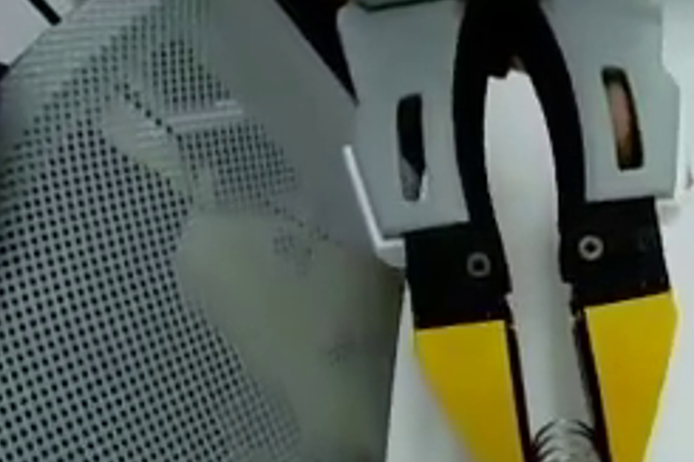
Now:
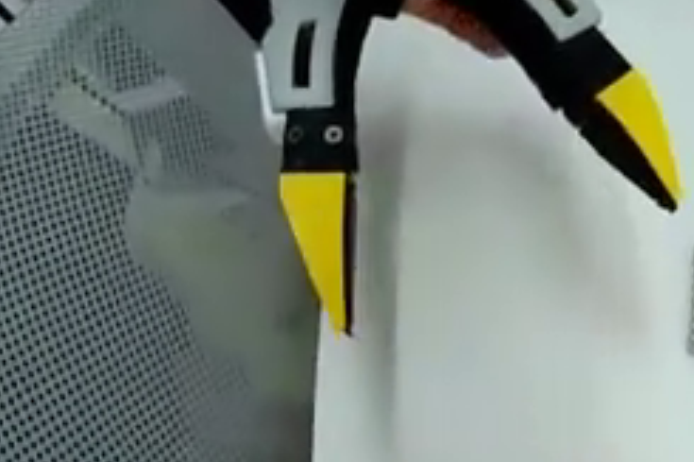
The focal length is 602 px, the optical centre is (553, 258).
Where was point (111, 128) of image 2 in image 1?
[166, 154]
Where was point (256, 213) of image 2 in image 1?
[320, 255]
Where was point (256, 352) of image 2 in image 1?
[314, 408]
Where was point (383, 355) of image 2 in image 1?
hidden
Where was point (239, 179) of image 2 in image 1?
[306, 219]
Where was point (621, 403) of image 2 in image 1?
out of view
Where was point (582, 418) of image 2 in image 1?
out of view
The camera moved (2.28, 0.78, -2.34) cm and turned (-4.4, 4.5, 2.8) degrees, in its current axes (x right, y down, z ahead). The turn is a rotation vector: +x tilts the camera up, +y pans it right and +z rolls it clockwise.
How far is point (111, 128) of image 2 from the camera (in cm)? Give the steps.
In image 1: (166, 154)
Lens distortion: too large to triangulate
Estimated depth ≈ 20.1 cm
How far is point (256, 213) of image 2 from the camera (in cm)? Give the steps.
In image 1: (320, 255)
Lens distortion: too large to triangulate
Estimated depth ≈ 29.2 cm
